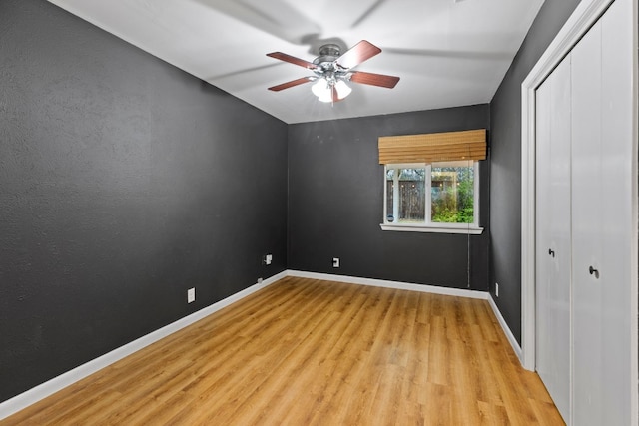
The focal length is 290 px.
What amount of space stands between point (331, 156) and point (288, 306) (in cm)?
231

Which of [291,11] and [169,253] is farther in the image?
[169,253]

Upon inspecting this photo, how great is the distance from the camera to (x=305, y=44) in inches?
90.7

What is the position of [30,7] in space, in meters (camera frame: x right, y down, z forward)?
(-1.74, -1.24, 1.73)

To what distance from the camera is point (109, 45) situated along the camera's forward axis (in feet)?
7.06

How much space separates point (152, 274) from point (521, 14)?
3.41m

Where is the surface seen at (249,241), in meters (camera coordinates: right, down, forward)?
(-0.92, 0.38, 3.79)

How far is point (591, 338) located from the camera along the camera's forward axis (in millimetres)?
1311

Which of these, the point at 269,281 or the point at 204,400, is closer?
the point at 204,400

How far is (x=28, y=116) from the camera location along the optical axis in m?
1.73

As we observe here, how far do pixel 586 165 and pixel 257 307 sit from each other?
10.1 feet

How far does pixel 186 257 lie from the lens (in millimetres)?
2859

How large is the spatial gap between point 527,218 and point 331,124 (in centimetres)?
301

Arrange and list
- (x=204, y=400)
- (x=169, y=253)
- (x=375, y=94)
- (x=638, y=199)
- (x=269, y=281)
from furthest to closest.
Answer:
1. (x=269, y=281)
2. (x=375, y=94)
3. (x=169, y=253)
4. (x=204, y=400)
5. (x=638, y=199)

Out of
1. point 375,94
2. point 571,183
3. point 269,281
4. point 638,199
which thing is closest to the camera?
point 638,199

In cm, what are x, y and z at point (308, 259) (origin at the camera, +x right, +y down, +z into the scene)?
(-18, 75, 461)

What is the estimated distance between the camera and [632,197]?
102 cm

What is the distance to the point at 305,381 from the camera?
78.1 inches

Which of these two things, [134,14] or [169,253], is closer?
[134,14]

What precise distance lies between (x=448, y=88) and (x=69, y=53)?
3.33 meters

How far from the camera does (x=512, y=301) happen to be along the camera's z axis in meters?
2.47

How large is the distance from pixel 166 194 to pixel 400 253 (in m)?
3.01

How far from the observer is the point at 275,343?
2514 mm
